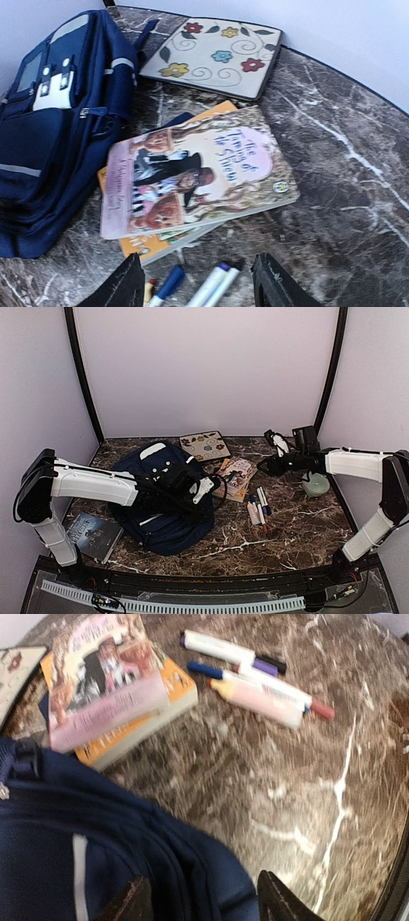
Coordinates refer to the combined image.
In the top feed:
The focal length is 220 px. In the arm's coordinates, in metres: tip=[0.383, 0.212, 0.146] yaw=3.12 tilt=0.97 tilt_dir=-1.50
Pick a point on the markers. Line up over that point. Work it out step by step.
Markers: at (208, 287)
Spot straight below the gripper: (217, 266)
Gap right in the image ≈ -0.010 m
Gap up in the image ≈ -0.022 m
Image right, in the arm's axes = (cos(yaw), sin(yaw)) = (cos(3.12), sin(3.12)) = (-1.000, 0.022)
Image up, in the arm's axes = (-sin(yaw), cos(yaw)) = (-0.022, -1.000)
Move = gap right × image right + gap up × image up = -0.010 × (-1.000, 0.022) + (-0.022) × (-0.022, -1.000) = (0.010, 0.022) m
Target = tip + move = (0.383, 0.212) + (0.010, 0.022) = (0.393, 0.234) m
Length of the move = √(0.010² + 0.022²) = 0.024 m
Already lined up (within 0.02 m)? 0.024 ≥ 0.02, so no
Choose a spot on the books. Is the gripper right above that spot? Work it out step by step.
Books: at (198, 169)
Spot straight below the gripper: (217, 266)
Gap right in the image ≈ -0.015 m
Gap up in the image ≈ 0.096 m
Image right, in the arm's axes = (cos(yaw), sin(yaw)) = (cos(3.12), sin(3.12)) = (-1.000, 0.022)
Image up, in the arm's axes = (-sin(yaw), cos(yaw)) = (-0.022, -1.000)
Move = gap right × image right + gap up × image up = -0.015 × (-1.000, 0.022) + 0.096 × (-0.022, -1.000) = (0.013, -0.096) m
Target = tip + move = (0.383, 0.212) + (0.013, -0.096) = (0.396, 0.116) m
Length of the move = √(0.013² + (-0.096)²) = 0.097 m
Lined up (within 0.02 m)? 0.097 ≥ 0.02, so no
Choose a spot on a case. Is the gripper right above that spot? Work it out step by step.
Case: at (214, 54)
Spot straight below the gripper: (217, 266)
Gap right in the image ≈ 0.010 m
Gap up in the image ≈ 0.325 m
Image right, in the arm's axes = (cos(yaw), sin(yaw)) = (cos(3.12), sin(3.12)) = (-1.000, 0.022)
Image up, in the arm's axes = (-sin(yaw), cos(yaw)) = (-0.022, -1.000)
Move = gap right × image right + gap up × image up = 0.010 × (-1.000, 0.022) + 0.325 × (-0.022, -1.000) = (-0.017, -0.325) m
Target = tip + move = (0.383, 0.212) + (-0.017, -0.325) = (0.366, -0.113) m
Length of the move = √((-0.017)² + (-0.325)²) = 0.325 m
Lined up (within 0.02 m)? 0.325 ≥ 0.02, so no
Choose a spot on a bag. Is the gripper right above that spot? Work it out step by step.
Bag: at (57, 128)
Spot straight below the gripper: (217, 266)
Gap right in the image ≈ -0.202 m
Gap up in the image ≈ 0.154 m
Image right, in the arm's axes = (cos(yaw), sin(yaw)) = (cos(3.12), sin(3.12)) = (-1.000, 0.022)
Image up, in the arm's axes = (-sin(yaw), cos(yaw)) = (-0.022, -1.000)
Move = gap right × image right + gap up × image up = -0.202 × (-1.000, 0.022) + 0.154 × (-0.022, -1.000) = (0.199, -0.158) m
Target = tip + move = (0.383, 0.212) + (0.199, -0.158) = (0.582, 0.054) m
Length of the move = √(0.199² + (-0.158)²) = 0.254 m
Lined up (within 0.02 m)? 0.254 ≥ 0.02, so no
